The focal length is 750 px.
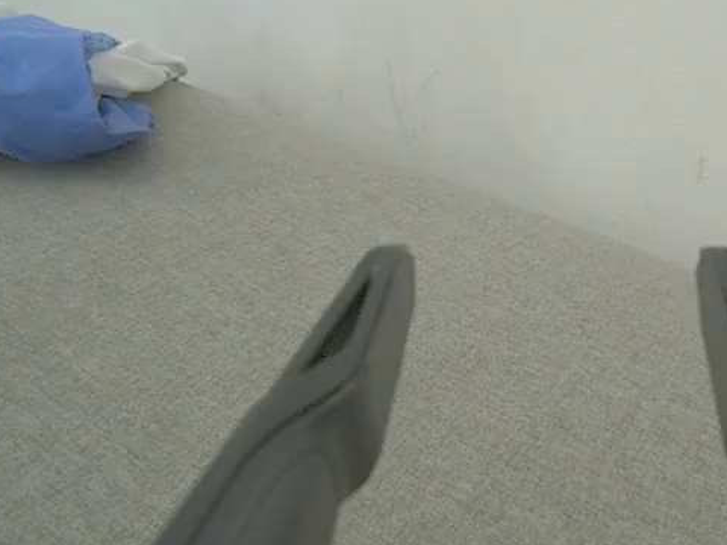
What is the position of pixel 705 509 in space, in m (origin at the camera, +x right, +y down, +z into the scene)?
(0.118, 0.085, 0.253)

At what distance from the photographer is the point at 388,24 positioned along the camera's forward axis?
0.577 metres

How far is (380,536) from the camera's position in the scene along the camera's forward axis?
257 millimetres

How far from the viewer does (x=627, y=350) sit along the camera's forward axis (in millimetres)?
322

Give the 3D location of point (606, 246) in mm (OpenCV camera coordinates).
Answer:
(134, -13, 404)

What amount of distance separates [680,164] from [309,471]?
0.451m

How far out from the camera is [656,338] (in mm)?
331

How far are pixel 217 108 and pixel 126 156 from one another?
9.1 cm

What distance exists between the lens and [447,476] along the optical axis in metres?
0.273

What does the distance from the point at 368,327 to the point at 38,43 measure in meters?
0.408

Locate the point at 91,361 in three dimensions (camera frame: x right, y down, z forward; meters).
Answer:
(-0.101, 0.033, 0.331)

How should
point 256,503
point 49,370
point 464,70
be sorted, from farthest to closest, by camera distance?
point 464,70
point 49,370
point 256,503

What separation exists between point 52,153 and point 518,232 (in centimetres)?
25.2

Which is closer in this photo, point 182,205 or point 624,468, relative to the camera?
point 624,468

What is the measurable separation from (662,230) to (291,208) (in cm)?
26.1

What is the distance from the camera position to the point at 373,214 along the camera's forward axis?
1.377ft

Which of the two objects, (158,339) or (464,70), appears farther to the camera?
(464,70)

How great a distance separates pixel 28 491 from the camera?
11.20 inches

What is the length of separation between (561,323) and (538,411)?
5.8cm

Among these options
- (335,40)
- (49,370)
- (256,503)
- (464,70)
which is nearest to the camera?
(256,503)

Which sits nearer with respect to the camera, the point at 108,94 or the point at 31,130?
the point at 31,130

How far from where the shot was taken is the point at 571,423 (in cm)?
28.7

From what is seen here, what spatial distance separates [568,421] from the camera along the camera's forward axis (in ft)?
0.947
